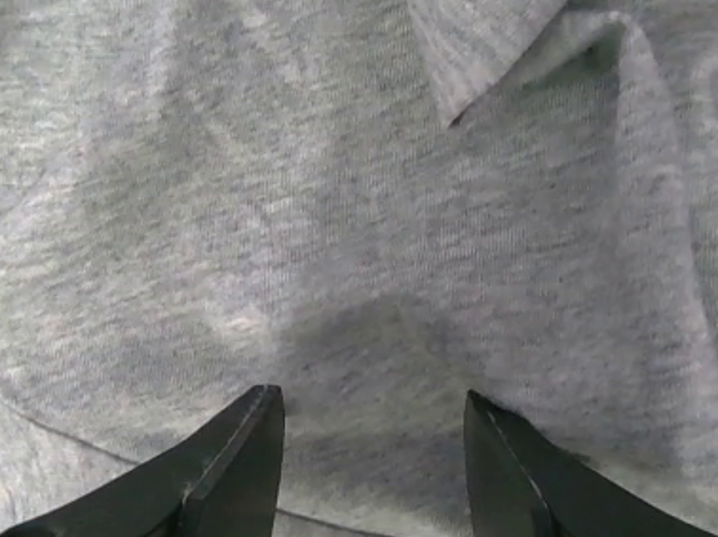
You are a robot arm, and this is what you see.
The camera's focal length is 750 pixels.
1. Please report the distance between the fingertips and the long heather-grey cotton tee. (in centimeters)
about 7.3 cm
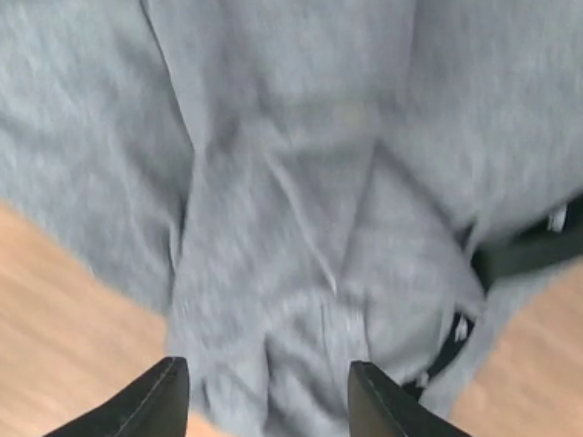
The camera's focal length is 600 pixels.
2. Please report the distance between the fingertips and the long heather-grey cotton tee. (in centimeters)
about 10.0 cm
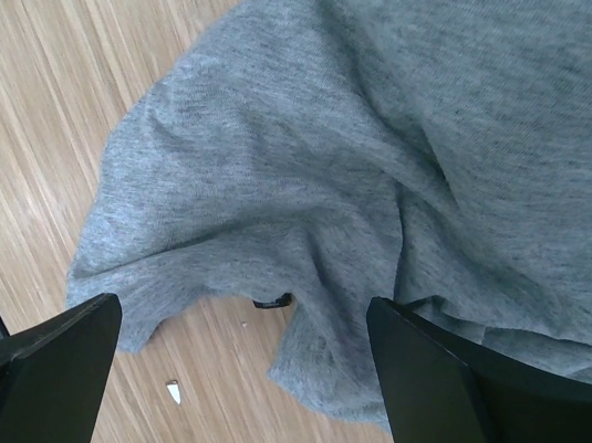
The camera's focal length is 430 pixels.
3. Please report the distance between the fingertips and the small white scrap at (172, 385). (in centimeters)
about 10.5 cm
